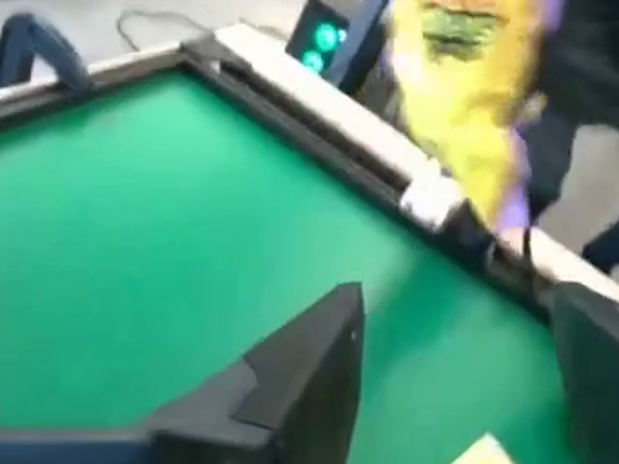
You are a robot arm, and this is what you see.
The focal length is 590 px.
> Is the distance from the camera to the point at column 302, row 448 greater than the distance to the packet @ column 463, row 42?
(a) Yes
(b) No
(b) No
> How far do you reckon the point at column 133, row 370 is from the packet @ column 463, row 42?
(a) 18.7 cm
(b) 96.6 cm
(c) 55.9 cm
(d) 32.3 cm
(d) 32.3 cm
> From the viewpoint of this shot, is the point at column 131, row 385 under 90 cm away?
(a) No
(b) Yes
(b) Yes
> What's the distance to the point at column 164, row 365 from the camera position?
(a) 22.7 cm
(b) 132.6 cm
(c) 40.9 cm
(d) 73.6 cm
(c) 40.9 cm
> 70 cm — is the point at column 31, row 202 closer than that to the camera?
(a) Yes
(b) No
(a) Yes
